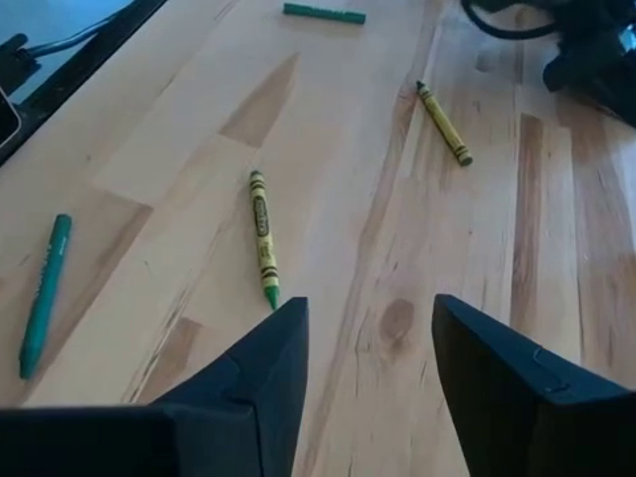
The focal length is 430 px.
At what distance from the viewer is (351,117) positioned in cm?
31.7

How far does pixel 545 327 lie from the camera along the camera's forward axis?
246mm

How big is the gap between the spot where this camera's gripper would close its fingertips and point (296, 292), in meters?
0.130

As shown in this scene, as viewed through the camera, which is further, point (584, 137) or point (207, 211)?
point (584, 137)

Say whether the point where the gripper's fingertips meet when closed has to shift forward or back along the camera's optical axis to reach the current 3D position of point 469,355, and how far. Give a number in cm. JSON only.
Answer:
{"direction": "back", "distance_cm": 3.0}

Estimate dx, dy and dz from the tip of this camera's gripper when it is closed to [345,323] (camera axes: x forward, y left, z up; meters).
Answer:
(0.122, -0.002, -0.027)

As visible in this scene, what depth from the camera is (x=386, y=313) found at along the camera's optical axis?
23.7cm

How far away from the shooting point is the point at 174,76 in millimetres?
313

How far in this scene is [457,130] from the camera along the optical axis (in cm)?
32.7

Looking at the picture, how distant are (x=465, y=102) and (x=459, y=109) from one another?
0.011 metres

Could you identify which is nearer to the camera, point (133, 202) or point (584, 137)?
point (133, 202)

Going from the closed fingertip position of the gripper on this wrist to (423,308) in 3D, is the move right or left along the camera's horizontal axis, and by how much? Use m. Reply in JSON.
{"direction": "right", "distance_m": 0.047}

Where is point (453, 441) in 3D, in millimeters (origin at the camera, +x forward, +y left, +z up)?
(206, -66, -99)

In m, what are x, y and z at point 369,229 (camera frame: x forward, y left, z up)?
(0.266, -0.032, 0.005)

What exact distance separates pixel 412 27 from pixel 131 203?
298 mm

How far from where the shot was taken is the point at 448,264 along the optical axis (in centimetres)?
26.0

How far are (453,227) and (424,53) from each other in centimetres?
18.4

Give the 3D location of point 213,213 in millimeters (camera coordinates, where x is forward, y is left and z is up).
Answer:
(256, 61, 15)

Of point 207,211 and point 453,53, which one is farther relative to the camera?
point 453,53

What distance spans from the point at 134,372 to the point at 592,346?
0.250m

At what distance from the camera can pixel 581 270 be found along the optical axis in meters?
0.272

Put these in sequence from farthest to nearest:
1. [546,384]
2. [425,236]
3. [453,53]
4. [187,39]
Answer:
[453,53] > [187,39] > [425,236] > [546,384]

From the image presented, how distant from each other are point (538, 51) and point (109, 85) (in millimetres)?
379

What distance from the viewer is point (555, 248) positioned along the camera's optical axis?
0.280 metres

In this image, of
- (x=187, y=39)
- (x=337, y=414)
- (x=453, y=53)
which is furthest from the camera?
(x=453, y=53)

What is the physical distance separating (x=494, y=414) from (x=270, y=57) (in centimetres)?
32.7

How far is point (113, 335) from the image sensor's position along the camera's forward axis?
21.0 cm
